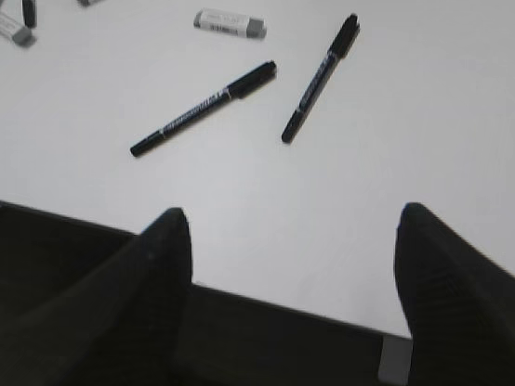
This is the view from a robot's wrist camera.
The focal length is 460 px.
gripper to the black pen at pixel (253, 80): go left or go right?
Left

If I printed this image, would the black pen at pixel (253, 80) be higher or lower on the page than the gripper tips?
Higher

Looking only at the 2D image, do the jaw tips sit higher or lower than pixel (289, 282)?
Higher

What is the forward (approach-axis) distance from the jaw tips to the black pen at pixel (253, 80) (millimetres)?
274 mm

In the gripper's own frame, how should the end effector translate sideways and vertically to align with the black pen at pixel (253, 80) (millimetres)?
Left: 30 mm, down: 35 mm

